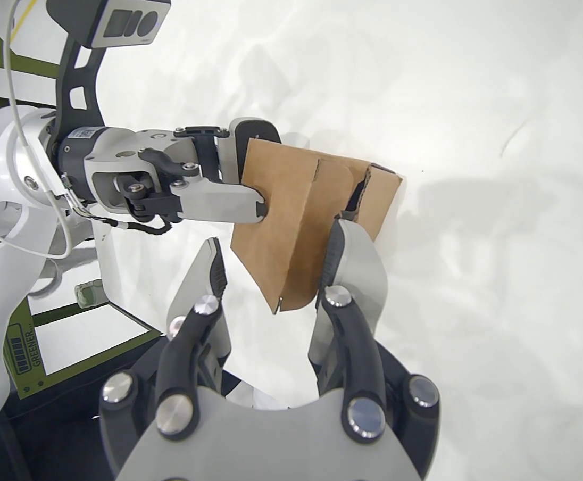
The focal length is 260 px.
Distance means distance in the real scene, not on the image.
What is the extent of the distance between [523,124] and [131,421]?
0.780ft

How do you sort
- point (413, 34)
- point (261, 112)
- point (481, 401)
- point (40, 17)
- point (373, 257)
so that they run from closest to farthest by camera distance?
point (373, 257), point (413, 34), point (481, 401), point (261, 112), point (40, 17)

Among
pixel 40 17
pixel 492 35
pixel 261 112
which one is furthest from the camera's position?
pixel 40 17

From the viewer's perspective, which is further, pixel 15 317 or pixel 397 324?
pixel 15 317

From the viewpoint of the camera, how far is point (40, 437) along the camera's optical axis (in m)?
0.506

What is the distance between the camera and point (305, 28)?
0.209m

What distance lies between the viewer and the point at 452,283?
0.192 m

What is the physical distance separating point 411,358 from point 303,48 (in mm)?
282

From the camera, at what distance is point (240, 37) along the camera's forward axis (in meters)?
0.243

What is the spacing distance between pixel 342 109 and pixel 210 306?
0.192 metres

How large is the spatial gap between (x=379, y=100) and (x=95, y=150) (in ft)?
0.680

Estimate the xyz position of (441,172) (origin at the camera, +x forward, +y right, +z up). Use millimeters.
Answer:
(182, 105, 48)

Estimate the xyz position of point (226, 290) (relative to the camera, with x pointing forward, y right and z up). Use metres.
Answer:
(0.329, -0.088, -0.066)

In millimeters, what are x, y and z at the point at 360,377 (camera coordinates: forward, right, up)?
(63, 17, -34)

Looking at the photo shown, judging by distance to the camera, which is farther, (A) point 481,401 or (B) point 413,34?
(A) point 481,401

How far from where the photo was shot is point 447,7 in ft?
0.521

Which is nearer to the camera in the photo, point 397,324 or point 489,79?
point 489,79

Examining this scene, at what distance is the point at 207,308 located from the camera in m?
0.083

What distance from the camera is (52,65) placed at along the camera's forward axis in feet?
1.462

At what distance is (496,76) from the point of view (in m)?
0.155

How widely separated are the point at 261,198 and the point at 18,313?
0.614m

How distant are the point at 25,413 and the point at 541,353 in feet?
3.107

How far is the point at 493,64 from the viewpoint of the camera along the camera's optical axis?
15.4 cm
